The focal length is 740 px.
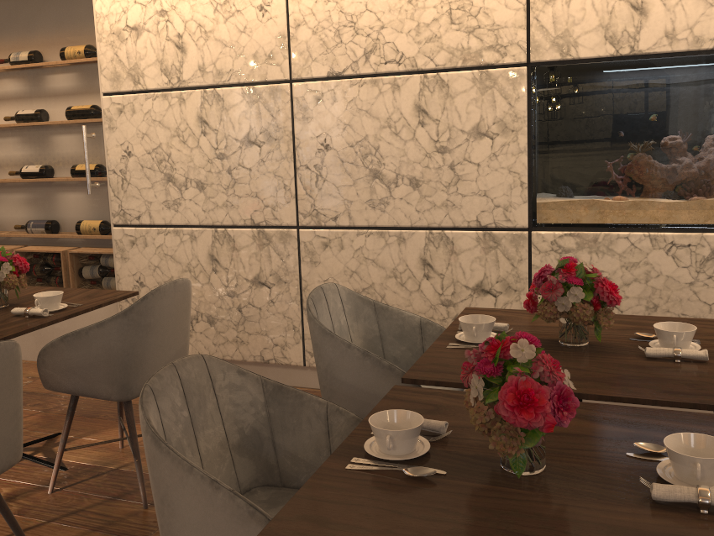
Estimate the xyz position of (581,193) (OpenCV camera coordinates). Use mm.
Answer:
(1067, -354, 3547)

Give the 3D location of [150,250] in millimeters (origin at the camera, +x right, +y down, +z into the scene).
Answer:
(-1239, -104, 4438)

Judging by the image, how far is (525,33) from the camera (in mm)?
3480

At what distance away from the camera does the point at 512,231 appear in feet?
12.1

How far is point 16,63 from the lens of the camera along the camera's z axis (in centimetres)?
460

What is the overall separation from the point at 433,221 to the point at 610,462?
230 cm

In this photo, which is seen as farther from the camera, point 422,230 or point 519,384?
point 422,230

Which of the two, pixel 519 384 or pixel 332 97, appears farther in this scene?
pixel 332 97

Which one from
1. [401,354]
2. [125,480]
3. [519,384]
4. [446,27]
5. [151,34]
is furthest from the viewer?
[151,34]

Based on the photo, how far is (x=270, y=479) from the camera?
2.09 m

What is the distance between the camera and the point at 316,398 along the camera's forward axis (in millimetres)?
2058

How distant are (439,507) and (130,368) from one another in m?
1.77

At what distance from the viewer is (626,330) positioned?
2588mm

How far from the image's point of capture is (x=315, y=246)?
4.06m

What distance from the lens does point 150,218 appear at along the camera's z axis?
4395mm

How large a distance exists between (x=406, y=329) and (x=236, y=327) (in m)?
1.66

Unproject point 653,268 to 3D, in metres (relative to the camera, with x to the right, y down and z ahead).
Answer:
(1.37, 0.00, 3.48)

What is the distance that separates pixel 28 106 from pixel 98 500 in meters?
2.73

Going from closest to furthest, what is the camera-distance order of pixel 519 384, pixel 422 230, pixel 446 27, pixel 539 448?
pixel 519 384, pixel 539 448, pixel 446 27, pixel 422 230

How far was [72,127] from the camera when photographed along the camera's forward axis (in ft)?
14.9

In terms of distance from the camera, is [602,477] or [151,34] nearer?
[602,477]

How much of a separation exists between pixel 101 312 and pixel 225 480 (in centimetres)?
299

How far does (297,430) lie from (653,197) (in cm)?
220
